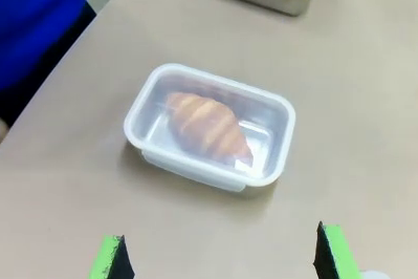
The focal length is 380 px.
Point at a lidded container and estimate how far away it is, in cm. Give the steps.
Location: (209, 126)
Edge pixels: (132, 105), (287, 153)
Span in the image = √((287 - 132)² + (153 - 105)²) = 162 px
Real span ≈ 19.7 cm
Distance = focal length × real span / span in the image = 380 × 19.7 / 162 = 46.2 cm
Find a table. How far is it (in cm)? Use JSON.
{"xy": [372, 147], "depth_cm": 52.4}
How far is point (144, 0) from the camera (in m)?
0.652
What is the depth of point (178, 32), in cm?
61.1
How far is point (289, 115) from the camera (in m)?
0.467
